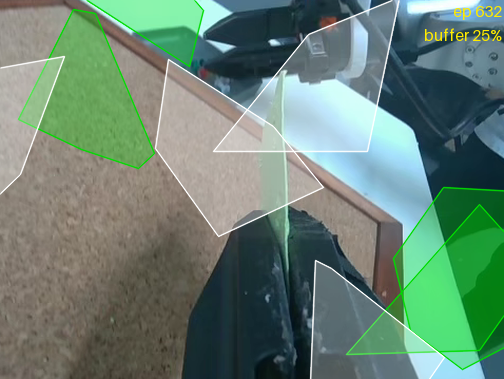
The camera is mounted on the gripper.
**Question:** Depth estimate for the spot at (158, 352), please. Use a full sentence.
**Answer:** The distance between the lens and the spot at (158, 352) is 12.7cm.

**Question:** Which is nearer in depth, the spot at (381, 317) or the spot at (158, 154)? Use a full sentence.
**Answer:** From the camera's viewpoint, the closer of the spot at (381, 317) and the spot at (158, 154) is the spot at (381, 317).

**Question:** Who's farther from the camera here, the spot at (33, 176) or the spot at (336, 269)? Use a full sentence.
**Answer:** When the spot at (33, 176) and the spot at (336, 269) are compared by camera distance, the farther is the spot at (33, 176).

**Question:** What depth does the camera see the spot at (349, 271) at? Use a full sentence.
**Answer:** Relative to the camera, the spot at (349, 271) sits at a depth of 7.1cm.

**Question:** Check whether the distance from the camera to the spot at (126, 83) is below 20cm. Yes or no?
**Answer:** no

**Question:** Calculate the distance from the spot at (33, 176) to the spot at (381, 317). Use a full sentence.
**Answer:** The distance of the spot at (33, 176) from the spot at (381, 317) is about 13.7cm.

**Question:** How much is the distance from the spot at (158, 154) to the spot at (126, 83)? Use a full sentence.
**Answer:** Measured point to point, the spot at (158, 154) and the spot at (126, 83) are 6.5cm apart.

